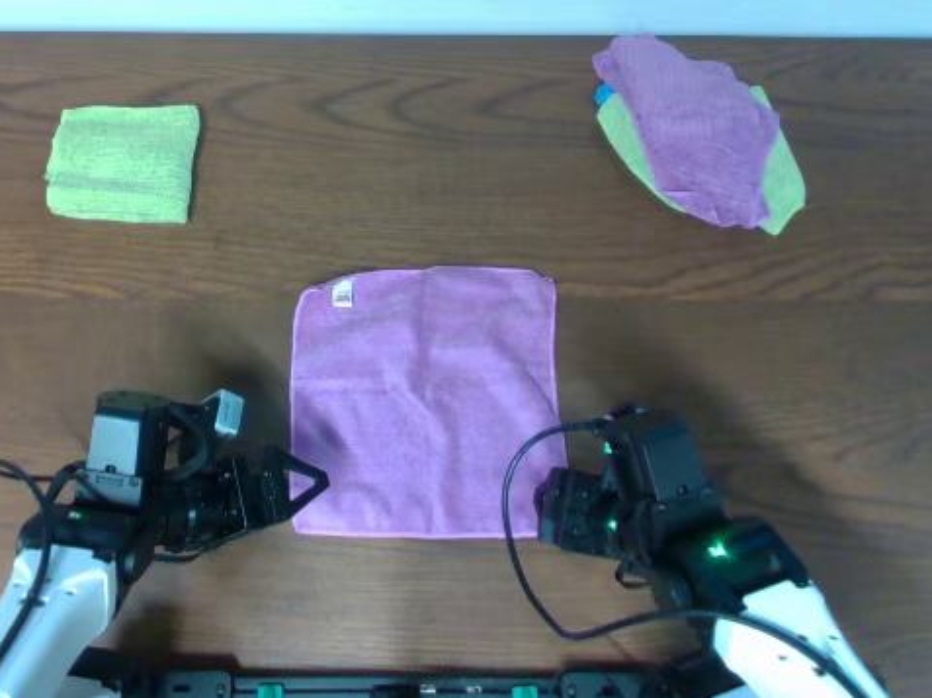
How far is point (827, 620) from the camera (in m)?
0.54
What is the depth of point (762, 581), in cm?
56.4
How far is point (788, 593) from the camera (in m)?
0.56
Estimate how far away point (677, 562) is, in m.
0.60
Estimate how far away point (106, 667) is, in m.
0.69
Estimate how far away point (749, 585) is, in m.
0.56
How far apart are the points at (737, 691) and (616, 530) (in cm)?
14.4
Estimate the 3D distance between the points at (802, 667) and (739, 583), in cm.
6.1
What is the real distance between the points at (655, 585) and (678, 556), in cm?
3.3
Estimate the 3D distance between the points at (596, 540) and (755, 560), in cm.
18.1
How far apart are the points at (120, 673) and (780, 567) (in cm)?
47.9
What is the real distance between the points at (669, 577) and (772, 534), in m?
0.07
